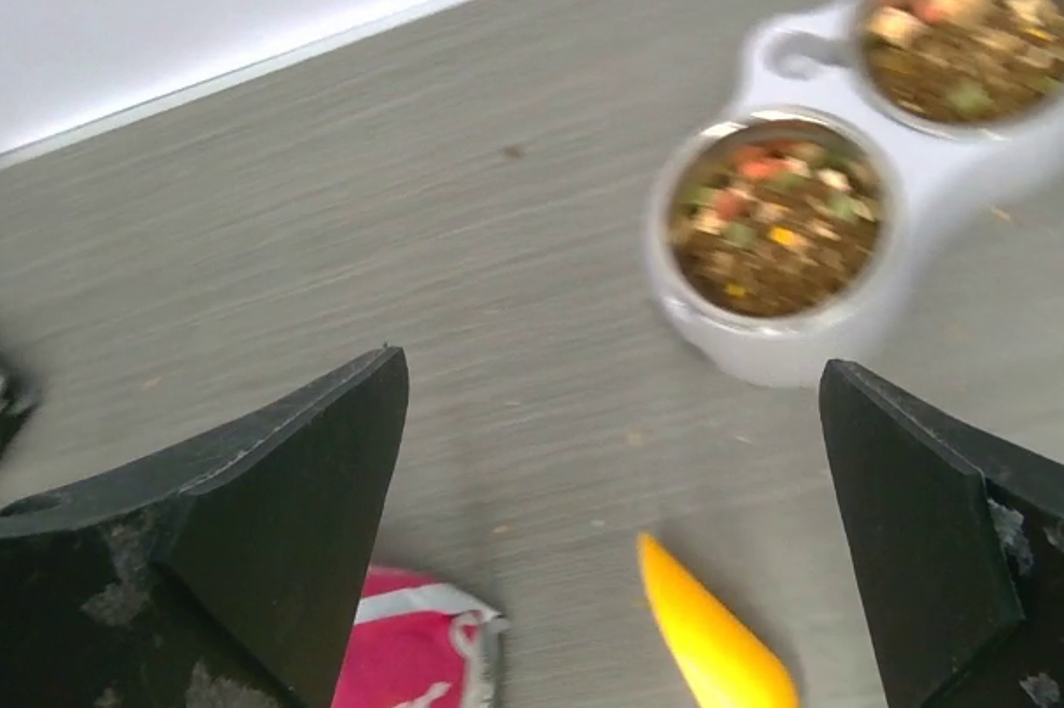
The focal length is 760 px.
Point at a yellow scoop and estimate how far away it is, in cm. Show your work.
Location: (733, 672)
Endpoints: (677, 661), (728, 610)
Size in pixels = √((728 − 677)² + (661 − 610)²) = 72 px
True size ≈ 3.4 cm
Distance = focal length × true size / size in pixels = 760 × 3.4 / 72 = 35.9 cm
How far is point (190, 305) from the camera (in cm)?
57.2
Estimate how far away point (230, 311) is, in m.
0.560
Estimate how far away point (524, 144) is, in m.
0.539
